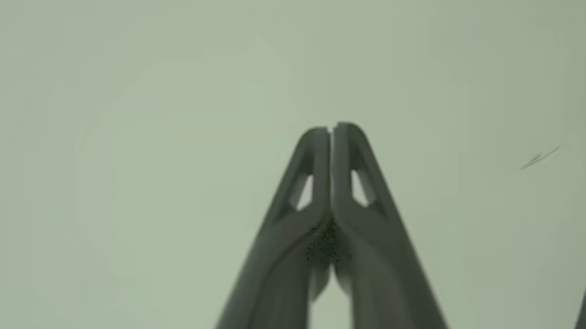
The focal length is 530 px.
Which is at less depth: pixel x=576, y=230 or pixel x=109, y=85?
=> pixel x=109, y=85
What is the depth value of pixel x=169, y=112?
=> roughly 23.5 inches
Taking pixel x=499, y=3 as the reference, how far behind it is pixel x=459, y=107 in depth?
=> roughly 3.2 inches
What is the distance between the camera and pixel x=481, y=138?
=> roughly 25.6 inches
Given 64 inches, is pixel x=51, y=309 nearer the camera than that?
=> yes
